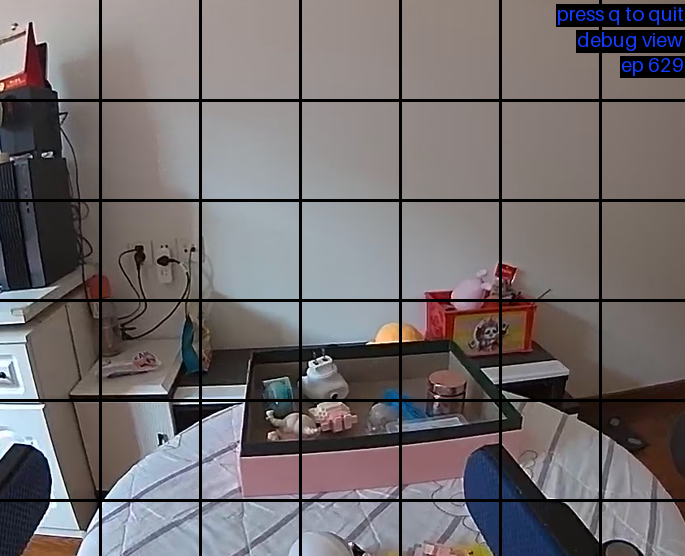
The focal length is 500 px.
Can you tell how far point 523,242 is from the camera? Approximately 1.74 m.
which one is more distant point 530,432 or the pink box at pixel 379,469 Point 530,432.
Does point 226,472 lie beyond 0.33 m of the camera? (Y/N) Y.
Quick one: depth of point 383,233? Approximately 1.67 m.
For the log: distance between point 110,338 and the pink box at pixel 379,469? Approximately 1.30 m.
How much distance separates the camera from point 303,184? Approximately 1.60 m.
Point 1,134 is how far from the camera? Approximately 1.15 m.
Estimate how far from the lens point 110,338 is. Approximately 1.50 m.
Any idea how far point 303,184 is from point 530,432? Approximately 1.21 m.
